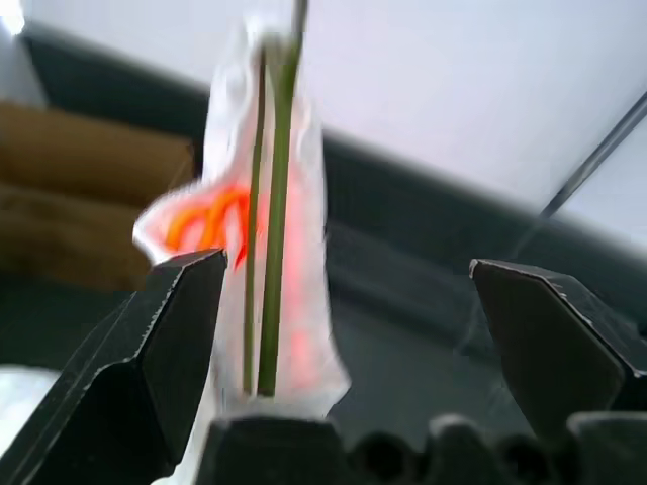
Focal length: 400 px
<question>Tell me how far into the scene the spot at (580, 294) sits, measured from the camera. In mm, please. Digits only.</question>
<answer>72</answer>
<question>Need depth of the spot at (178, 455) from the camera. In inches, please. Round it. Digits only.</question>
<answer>3</answer>
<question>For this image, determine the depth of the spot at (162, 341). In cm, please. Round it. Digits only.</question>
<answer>6</answer>
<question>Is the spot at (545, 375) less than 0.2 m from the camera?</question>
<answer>Yes.</answer>
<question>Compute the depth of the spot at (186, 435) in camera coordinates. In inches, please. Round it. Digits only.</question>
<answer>3</answer>
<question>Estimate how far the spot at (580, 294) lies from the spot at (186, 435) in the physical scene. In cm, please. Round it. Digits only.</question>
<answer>8</answer>
